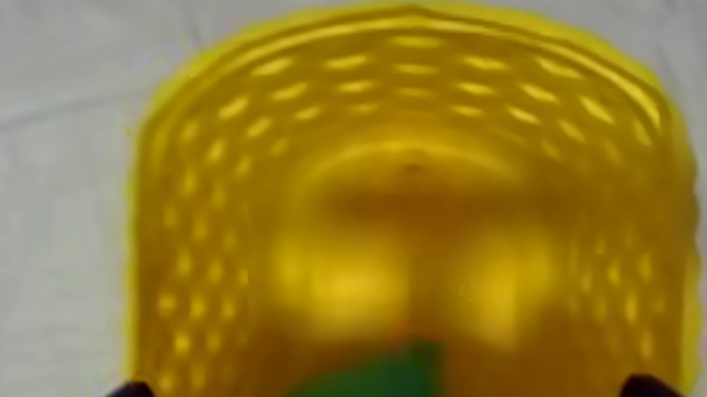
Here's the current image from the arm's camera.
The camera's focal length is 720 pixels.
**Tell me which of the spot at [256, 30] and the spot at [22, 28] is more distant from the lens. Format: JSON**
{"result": "spot at [22, 28]"}

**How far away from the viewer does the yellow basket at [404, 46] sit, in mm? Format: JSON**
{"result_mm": 236}

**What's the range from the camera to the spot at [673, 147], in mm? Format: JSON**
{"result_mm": 208}

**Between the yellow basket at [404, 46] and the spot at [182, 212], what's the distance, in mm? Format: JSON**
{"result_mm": 94}

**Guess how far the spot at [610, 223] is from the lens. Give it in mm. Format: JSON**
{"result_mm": 255}

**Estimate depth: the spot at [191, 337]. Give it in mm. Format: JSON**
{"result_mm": 248}

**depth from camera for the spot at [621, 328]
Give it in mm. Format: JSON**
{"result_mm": 247}

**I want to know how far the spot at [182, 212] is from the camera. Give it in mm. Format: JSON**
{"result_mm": 242}

